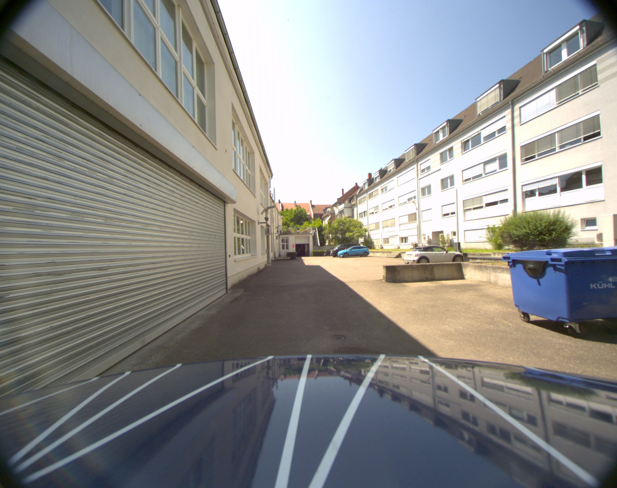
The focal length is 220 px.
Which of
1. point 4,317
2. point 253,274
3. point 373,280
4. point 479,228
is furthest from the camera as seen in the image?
point 479,228

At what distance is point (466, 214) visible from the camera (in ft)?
72.3

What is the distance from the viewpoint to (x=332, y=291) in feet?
25.1

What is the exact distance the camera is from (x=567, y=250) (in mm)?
12531

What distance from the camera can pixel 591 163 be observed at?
13207 millimetres

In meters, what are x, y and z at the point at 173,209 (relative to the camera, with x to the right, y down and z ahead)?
(-2.81, -0.76, 4.46)

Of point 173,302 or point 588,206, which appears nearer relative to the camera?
point 173,302

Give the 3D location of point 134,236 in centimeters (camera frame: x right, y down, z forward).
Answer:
(-274, -15, 340)

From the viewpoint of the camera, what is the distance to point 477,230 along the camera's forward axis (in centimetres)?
2086

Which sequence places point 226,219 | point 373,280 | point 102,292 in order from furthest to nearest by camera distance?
point 373,280
point 226,219
point 102,292

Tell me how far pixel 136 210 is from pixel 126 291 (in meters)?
1.24

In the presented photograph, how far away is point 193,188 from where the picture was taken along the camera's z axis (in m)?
5.28

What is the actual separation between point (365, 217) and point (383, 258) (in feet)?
73.2

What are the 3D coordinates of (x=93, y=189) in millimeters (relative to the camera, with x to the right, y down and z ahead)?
(-2681, -708, 2692)

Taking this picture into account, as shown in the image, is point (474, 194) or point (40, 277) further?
point (474, 194)

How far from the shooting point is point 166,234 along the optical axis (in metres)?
4.24

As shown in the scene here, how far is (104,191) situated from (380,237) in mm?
39989

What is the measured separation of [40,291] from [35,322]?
0.30 metres

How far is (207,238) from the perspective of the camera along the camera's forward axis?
623 cm

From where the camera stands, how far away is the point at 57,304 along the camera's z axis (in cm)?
229

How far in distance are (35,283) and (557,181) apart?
943 inches

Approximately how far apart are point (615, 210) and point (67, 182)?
22.5 m
